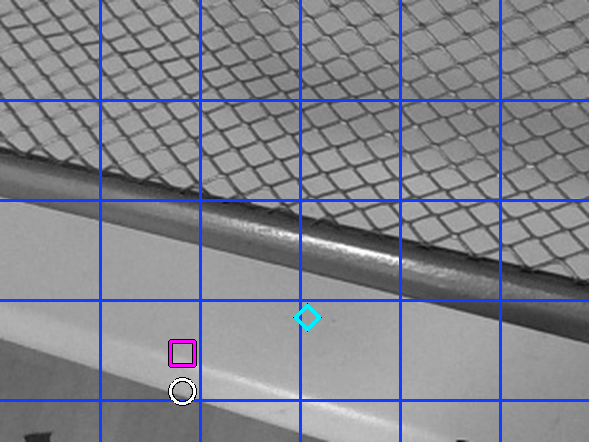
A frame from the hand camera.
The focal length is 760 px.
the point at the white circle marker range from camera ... 20.2 cm
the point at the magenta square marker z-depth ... 20.1 cm
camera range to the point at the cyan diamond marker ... 19.2 cm
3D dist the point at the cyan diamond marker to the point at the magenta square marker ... 3.6 cm
